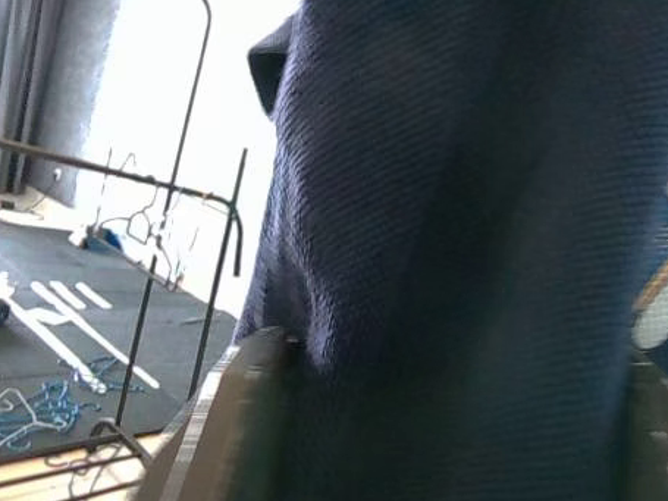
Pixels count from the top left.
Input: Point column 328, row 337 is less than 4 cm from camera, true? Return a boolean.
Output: false
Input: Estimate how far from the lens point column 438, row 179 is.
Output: I'd say 9.2 cm.
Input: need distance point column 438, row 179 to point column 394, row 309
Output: Roughly 2.1 cm in a straight line.
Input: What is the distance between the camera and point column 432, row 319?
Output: 9.4 cm from the camera.
